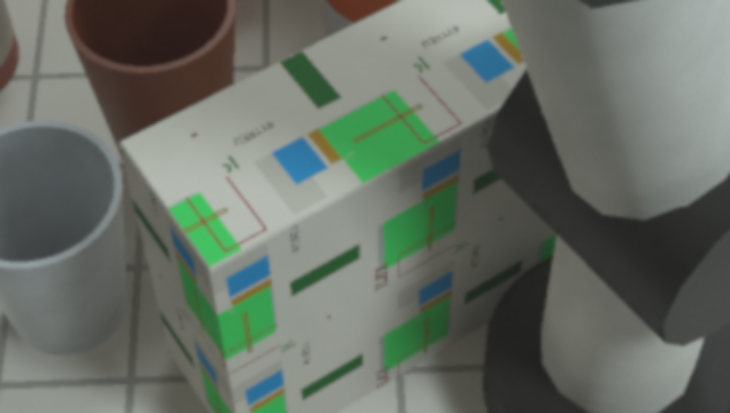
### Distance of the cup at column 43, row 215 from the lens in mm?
638 mm.

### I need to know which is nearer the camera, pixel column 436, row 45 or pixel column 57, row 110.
Pixel column 436, row 45.

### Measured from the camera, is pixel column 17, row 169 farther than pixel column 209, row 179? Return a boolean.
True

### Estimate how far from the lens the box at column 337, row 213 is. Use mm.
503 mm.

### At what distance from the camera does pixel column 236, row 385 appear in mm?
550 mm.

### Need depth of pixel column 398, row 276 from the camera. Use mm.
562 mm.

